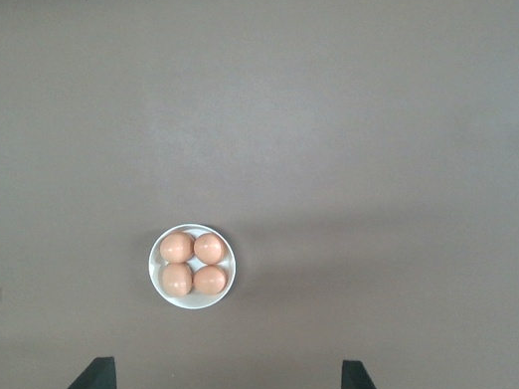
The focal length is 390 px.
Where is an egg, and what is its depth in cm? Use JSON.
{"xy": [177, 246], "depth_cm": 52.1}
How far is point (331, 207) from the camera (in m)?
0.561
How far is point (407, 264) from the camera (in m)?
0.572
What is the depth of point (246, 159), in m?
0.551
